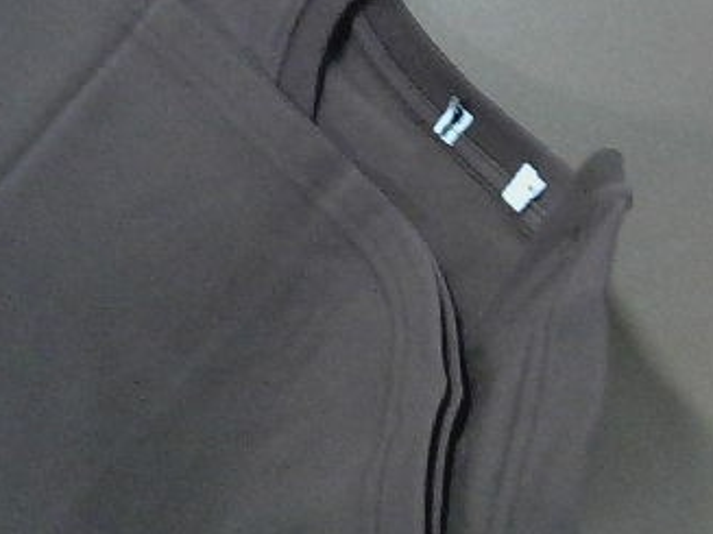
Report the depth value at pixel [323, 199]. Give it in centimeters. Approximately 35.4 centimetres.
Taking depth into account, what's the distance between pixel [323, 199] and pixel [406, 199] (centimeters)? Approximately 2.9 centimetres.
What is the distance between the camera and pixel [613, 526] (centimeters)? Approximately 33.6 centimetres.
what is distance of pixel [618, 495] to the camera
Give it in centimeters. Approximately 33.6 centimetres.
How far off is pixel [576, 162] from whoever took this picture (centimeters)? Approximately 35.1 centimetres.
